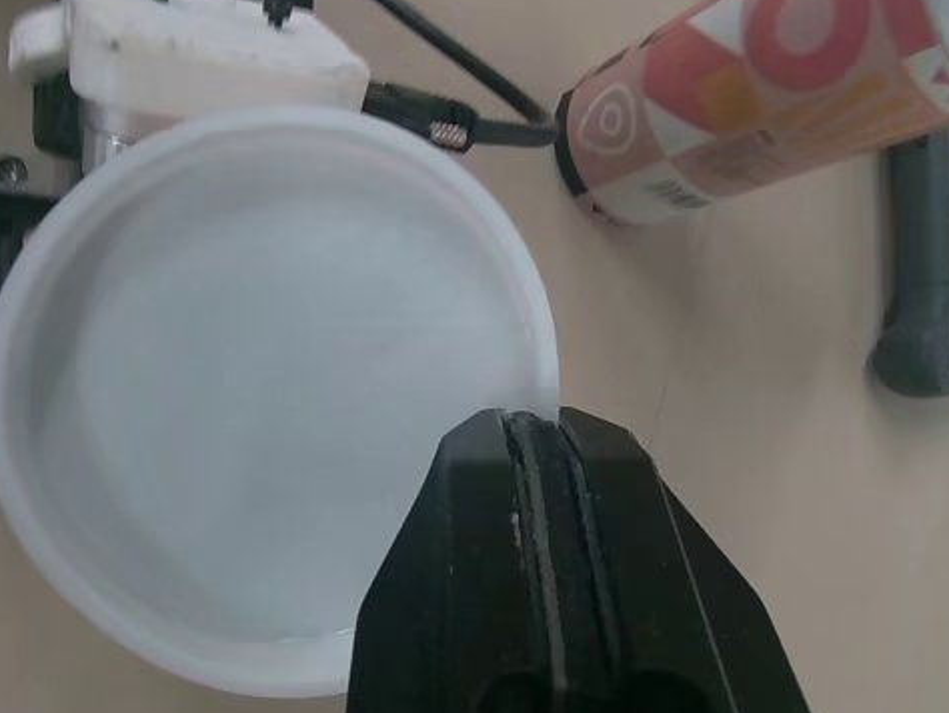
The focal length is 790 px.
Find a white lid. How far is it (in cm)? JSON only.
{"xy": [251, 395], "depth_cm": 10.4}
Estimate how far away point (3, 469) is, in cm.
8.9
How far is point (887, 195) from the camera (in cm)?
41.4
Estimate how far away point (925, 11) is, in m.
0.186
